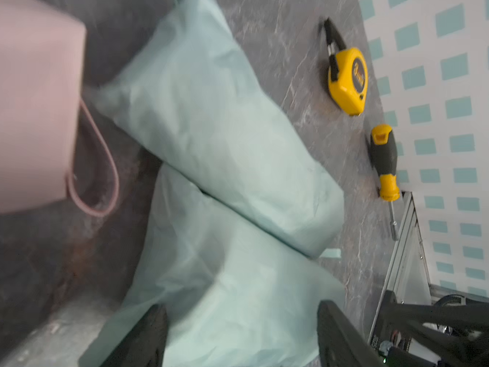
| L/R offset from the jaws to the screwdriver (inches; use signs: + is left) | -8 |
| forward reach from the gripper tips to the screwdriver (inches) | 10 |
